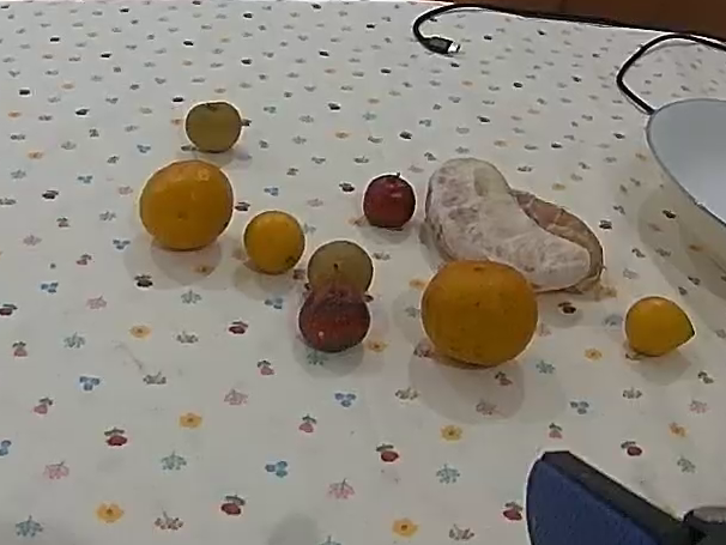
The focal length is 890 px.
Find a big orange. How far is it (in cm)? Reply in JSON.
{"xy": [185, 201], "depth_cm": 36.5}
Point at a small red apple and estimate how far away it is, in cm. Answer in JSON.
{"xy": [391, 197], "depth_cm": 40.0}
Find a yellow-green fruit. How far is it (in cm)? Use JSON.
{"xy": [211, 126], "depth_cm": 44.8}
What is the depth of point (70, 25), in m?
0.601
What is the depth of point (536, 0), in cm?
83.6
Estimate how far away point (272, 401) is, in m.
0.308
